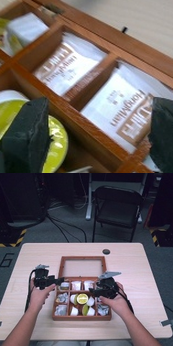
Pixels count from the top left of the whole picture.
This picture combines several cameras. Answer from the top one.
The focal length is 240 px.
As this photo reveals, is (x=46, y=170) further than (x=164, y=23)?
No

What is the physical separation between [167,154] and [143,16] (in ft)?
0.77

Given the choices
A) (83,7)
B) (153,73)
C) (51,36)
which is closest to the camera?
(153,73)

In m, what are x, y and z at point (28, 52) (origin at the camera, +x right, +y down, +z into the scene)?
(-0.050, -0.029, 0.203)

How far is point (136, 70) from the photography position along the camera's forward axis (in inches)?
7.08

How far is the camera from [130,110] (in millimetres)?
171

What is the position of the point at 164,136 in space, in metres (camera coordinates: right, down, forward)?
(0.028, 0.018, 0.085)

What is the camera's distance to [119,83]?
184mm

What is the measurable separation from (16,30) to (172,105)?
0.18 metres

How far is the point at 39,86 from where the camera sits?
0.18 metres

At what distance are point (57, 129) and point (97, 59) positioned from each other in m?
0.07

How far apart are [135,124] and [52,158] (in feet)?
0.20

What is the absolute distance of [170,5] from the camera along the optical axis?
293mm

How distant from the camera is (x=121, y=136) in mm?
163

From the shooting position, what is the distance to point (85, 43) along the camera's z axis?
0.687ft

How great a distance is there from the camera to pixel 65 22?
218mm

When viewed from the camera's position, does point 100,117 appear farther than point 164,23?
No
